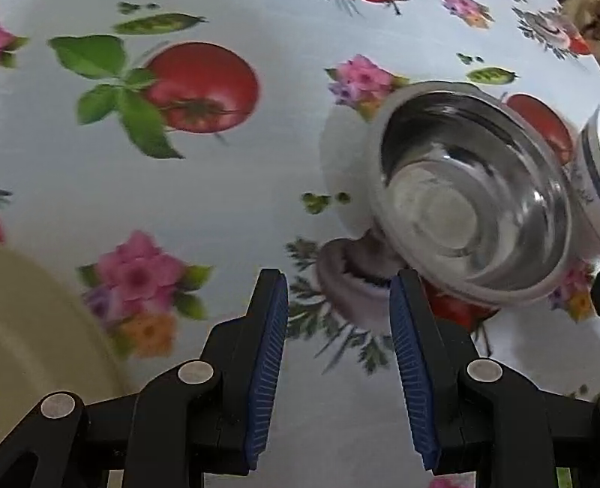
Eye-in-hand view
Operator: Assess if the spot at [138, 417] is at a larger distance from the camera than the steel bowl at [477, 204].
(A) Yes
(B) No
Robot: B
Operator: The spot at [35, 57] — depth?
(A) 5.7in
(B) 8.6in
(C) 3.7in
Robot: B
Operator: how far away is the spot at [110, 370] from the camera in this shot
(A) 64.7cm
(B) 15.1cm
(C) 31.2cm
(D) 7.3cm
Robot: B
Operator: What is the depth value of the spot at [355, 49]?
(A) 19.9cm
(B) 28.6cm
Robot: B
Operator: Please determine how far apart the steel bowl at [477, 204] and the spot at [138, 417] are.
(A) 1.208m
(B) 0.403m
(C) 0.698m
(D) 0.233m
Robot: D
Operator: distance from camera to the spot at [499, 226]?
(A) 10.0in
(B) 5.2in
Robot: A
